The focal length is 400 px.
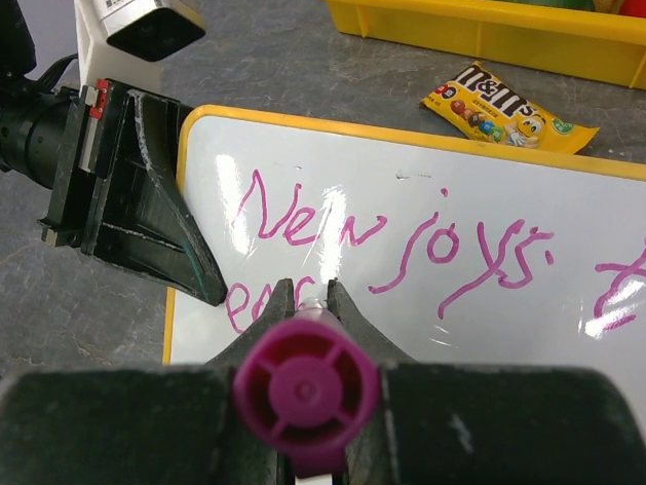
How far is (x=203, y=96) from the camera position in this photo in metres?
0.476

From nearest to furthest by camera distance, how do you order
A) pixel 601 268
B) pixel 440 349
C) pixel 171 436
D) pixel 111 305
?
pixel 171 436 < pixel 601 268 < pixel 440 349 < pixel 111 305

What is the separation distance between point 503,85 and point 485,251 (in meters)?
0.224

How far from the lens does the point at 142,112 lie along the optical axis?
0.211m

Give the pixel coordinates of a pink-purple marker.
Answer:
[305,386]

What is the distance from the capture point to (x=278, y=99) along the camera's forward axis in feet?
1.427

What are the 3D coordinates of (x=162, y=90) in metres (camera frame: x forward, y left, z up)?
(0.506, 0.204, 0.193)

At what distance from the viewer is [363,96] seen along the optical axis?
0.401 m

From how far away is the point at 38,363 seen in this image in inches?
14.37

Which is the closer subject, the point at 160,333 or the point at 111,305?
the point at 160,333

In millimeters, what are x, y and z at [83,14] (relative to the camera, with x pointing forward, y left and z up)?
(197, 120, 114)

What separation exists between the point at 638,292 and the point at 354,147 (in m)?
0.128

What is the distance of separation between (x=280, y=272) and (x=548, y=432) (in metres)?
0.182

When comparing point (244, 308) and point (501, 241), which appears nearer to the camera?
point (501, 241)

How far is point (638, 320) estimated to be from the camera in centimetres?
14.8

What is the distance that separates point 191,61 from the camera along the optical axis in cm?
51.8

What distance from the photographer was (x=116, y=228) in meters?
0.230

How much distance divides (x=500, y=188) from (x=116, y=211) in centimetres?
20.2
